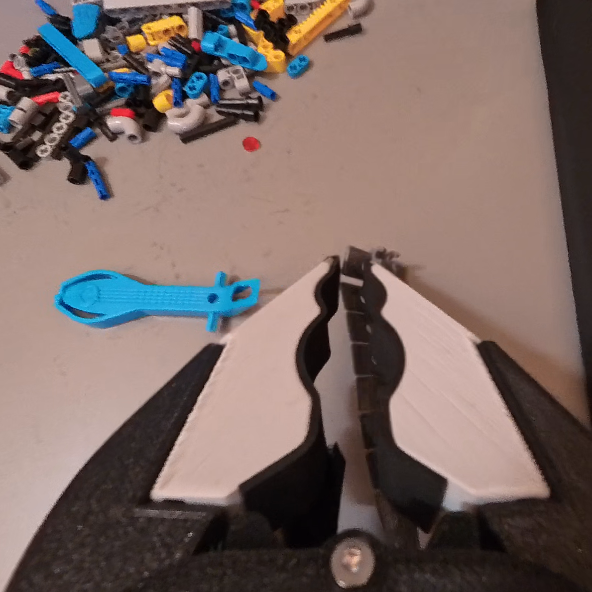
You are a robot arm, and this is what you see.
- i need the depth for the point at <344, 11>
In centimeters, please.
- 24.9 centimeters
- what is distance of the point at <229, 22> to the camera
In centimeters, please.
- 24.8 centimeters
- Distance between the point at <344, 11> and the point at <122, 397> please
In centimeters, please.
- 25.1 centimeters
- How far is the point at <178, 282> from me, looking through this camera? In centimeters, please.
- 20.0 centimeters
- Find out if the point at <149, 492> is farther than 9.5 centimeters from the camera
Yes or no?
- no
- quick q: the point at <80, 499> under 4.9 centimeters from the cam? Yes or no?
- no
